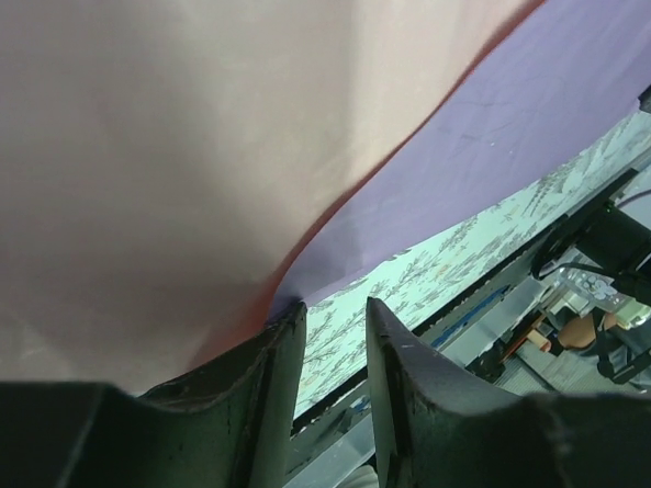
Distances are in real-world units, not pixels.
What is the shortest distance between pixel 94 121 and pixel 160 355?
71mm

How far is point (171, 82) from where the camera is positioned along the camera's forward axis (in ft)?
0.21

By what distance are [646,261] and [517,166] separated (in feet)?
1.14

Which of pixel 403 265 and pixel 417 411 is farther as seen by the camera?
pixel 403 265

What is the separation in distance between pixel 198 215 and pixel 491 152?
0.423ft

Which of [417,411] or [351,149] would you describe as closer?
[417,411]

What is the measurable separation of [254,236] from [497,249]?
255mm

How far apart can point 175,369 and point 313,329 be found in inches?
2.54

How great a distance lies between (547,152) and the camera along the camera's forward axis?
22.6cm

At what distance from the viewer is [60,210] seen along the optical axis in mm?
67

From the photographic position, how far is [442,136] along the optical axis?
0.443ft

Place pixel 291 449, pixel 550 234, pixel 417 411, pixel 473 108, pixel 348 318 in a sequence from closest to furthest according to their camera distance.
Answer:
pixel 417 411
pixel 473 108
pixel 348 318
pixel 291 449
pixel 550 234

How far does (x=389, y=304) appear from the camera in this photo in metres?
0.22

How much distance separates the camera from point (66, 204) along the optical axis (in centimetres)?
6.7

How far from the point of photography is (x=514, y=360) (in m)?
4.13

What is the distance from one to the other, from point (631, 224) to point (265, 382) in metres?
0.52

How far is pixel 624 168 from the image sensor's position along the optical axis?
0.48 m

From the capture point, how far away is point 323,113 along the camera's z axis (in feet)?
0.30

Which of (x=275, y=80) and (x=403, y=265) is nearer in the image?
(x=275, y=80)

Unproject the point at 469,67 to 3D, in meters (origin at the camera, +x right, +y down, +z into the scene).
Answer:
(0.040, -0.049, 0.118)

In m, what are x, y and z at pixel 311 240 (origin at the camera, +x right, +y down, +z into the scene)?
(-0.004, -0.001, 0.124)

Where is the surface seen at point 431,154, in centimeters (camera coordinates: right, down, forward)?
(3.4, -2.9, 13.8)

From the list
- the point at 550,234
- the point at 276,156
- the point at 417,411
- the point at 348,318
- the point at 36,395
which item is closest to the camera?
the point at 36,395
